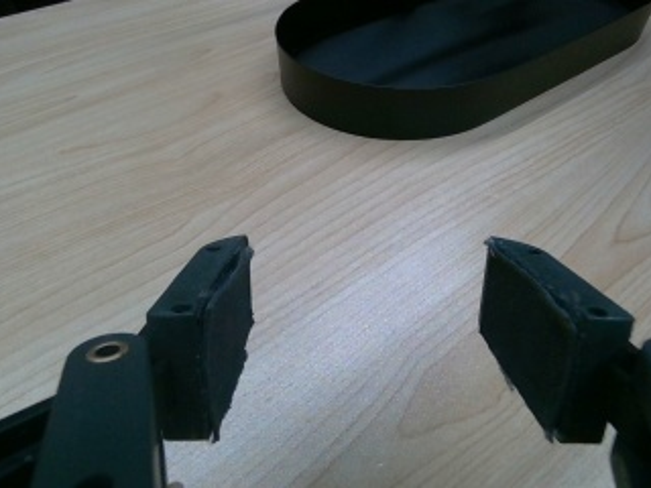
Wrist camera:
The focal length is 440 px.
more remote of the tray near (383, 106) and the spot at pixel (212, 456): The tray near (383, 106).
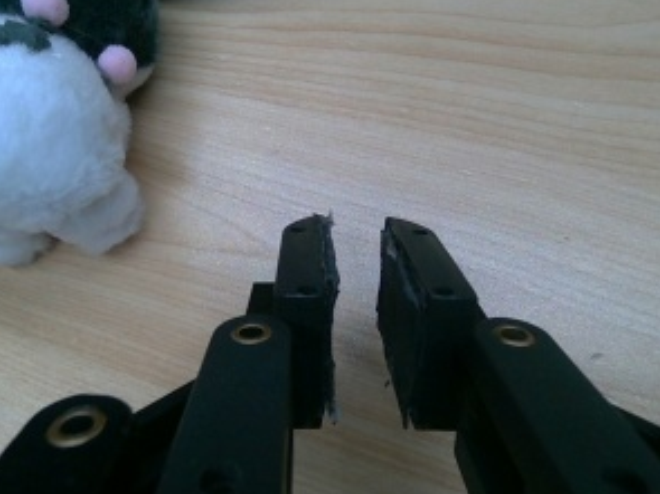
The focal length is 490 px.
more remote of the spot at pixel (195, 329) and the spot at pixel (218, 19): The spot at pixel (218, 19).
